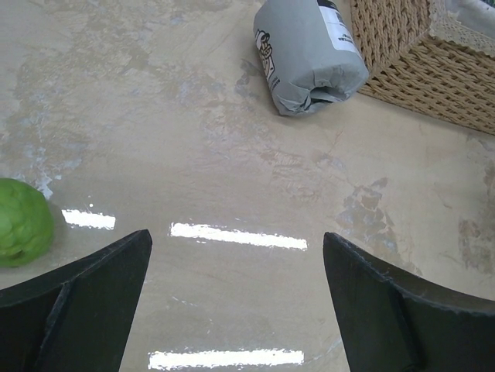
Operator: To back the gripper away from the grey paper towel roll located at 315,69 along the image's horizontal axis, should it move left or right?
Robot: Left.
Operator: Tell me: right or left, which direction moves the gripper toward the green fruit located at 26,220?
Robot: Left.
Operator: Which side of the gripper jaws is the wicker fruit basket located at 431,75 on in the image, right or left?
Robot: Right.
